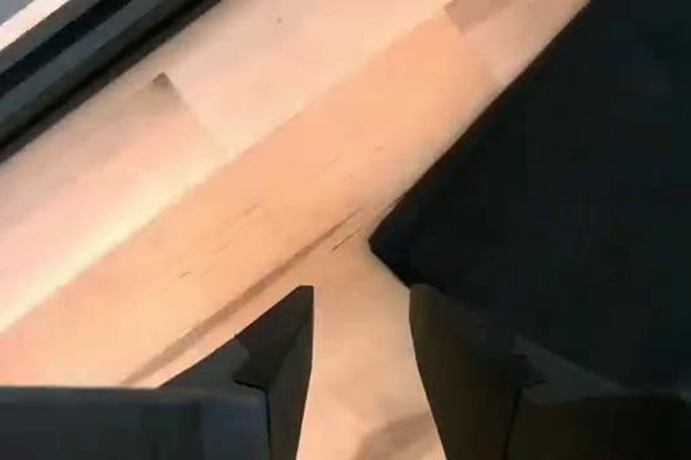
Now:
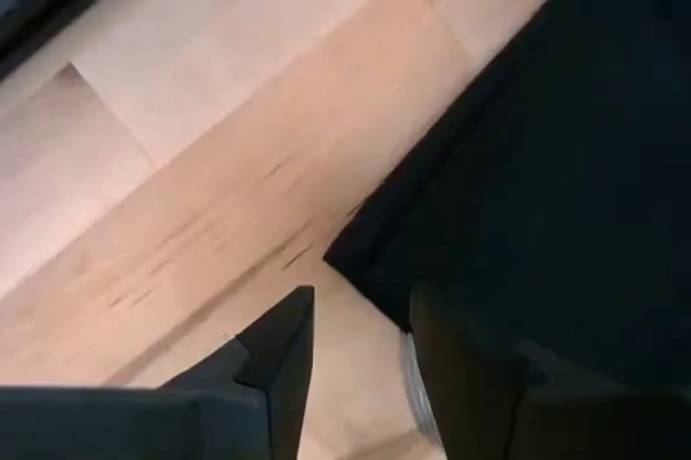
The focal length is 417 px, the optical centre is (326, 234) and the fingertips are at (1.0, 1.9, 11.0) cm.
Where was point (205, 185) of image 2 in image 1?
[267, 177]
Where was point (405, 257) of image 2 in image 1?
[439, 244]
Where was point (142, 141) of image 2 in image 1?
[217, 138]
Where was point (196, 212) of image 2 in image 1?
[258, 199]
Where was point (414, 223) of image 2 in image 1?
[446, 215]
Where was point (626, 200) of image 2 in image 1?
[632, 202]
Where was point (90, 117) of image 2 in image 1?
[175, 117]
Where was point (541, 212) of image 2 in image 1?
[557, 209]
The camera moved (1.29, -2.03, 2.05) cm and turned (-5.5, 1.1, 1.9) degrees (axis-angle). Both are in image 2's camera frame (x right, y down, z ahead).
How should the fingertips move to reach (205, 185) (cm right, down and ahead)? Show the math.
Same point in image 1: (267, 177)
Lens distortion: small
Without the rotation = (267, 177) rotated by (5.5, -1.1, -1.9) degrees = (255, 138)
Parallax in x = 255 − 205 = 50 px
Pixels from centre = 255 − 326 = -71 px
Depth = (focal length × move right − pixels from centre × move ahead) / parallax = (417 × 1.29 − (-71) × 2.05) / 50 = (537.93 − (-145.55)) / 50 = 683.48 / 50 = 13.7 cm
Right of the camera = (x − centre x) × depth / focal length = (205 − 326) × 13.7 / 417 = -4.0 cm
Down from the camera = (y − centre y) × depth / focal length = (185 − 234) × 13.7 / 417 = -1.6 cm
Offset = (right, down, depth) − fingertips = (-4.0, -1.6, 13.7) − (1.0, 1.9, 11.0) = (-5.0, -3.5, 2.7) cm
Is that point where the fingertips would close? no
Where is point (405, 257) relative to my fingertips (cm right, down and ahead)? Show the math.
Same point in image 1: (439, 244)
Lens distortion: small
Without the rotation = (439, 244) rotated by (5.5, -1.1, -1.9) degrees = (430, 200)
Parallax in y = 200 − 257 = -57 px
Pixels from centre = 200 − 234 = -34 px
Depth = (focal length × move down − pixels from centre × move ahead) / parallax = (417 × (-2.03) − (-34) × 2.05) / (-57) = (-846.51 − (-69.7)) / (-57) = -776.81 / (-57) = 13.6 cm
Right of the camera = (x − centre x) × depth / focal length = (405 − 326) × 13.6 / 417 = 2.6 cm
Down from the camera = (y − centre y) × depth / focal length = (257 − 234) × 13.6 / 417 = 0.8 cm
Offset = (right, down, depth) − fingertips = (2.6, 0.8, 13.6) − (1.0, 1.9, 11.0) = (1.6, -1.1, 2.6) cm
Is that point where the fingertips would close? no
